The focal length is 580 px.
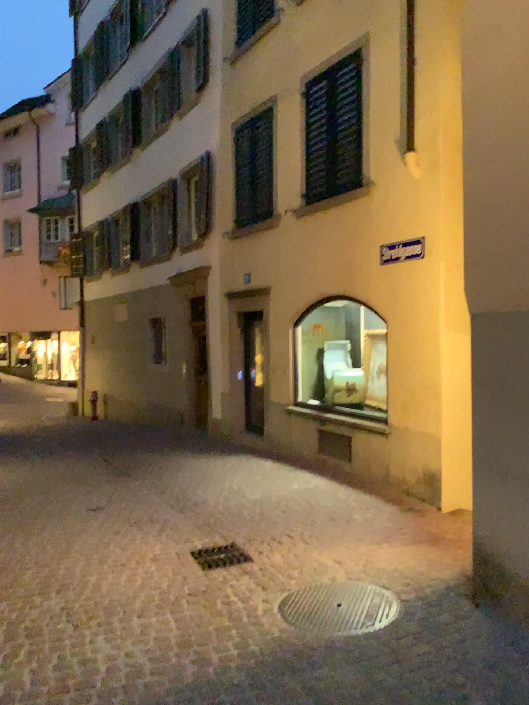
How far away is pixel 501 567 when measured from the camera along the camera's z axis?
3.09 m

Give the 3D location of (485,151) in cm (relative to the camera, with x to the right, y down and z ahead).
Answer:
(121, -106, 319)

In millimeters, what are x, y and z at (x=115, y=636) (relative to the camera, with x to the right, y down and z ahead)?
(-803, 1586, 3174)

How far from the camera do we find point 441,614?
3.29 m

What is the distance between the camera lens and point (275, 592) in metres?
3.75

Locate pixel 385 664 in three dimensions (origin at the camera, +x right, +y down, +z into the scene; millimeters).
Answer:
(589, 1536, 2809)

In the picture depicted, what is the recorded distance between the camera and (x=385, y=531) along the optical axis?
191 inches

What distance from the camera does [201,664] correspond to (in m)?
2.87

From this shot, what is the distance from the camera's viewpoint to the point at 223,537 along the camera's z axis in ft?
16.2

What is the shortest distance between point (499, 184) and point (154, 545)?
3690 millimetres

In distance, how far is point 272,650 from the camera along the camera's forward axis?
2996mm

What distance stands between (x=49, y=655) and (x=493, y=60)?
384cm

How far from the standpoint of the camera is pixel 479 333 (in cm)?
334

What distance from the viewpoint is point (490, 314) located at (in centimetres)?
330
